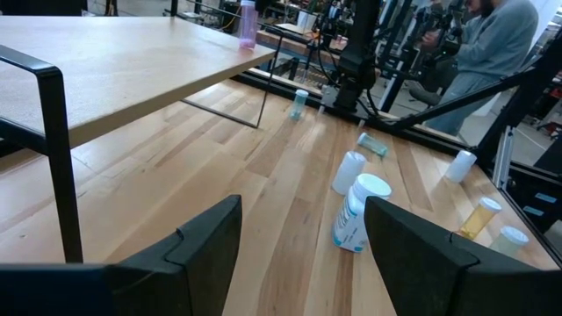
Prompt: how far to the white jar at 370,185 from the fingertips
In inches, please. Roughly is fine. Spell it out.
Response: eight inches

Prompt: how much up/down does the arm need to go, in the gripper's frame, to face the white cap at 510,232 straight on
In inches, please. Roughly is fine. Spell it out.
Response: six inches down

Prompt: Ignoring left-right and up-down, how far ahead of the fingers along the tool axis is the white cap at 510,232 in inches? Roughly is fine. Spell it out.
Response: eight inches

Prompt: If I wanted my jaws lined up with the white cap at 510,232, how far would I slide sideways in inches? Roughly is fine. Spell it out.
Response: eleven inches to the right

